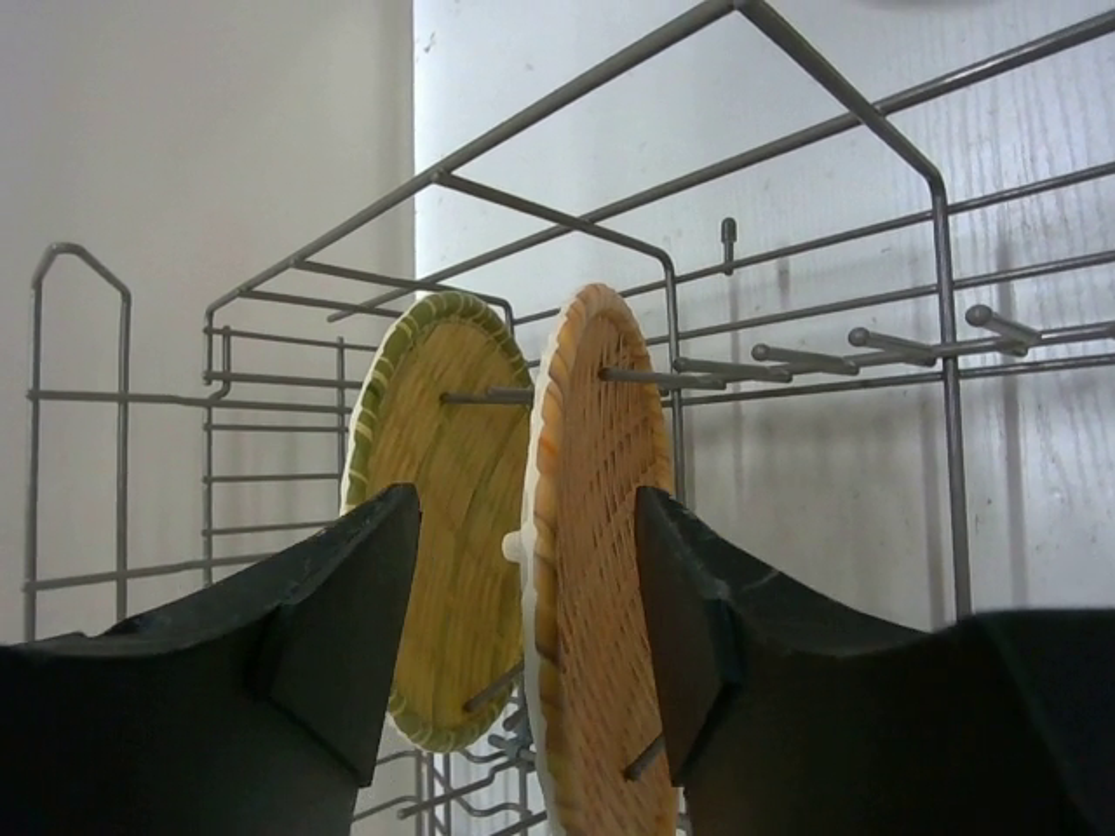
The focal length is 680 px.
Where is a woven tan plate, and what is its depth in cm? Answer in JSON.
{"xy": [462, 453], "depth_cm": 27.6}
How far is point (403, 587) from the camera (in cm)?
13.8
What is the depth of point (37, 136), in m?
0.384
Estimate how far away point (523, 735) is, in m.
0.367
